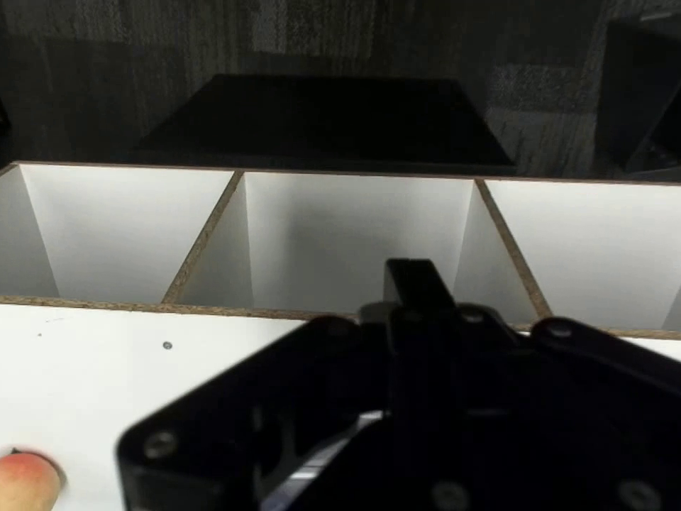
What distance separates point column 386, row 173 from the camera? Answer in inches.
26.0in
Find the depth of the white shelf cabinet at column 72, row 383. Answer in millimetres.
442mm
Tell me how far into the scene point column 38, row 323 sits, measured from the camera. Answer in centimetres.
41.1cm
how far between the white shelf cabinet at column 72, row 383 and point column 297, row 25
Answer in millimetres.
821mm
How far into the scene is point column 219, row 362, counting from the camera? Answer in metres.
0.424m
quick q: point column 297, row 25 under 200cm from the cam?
yes
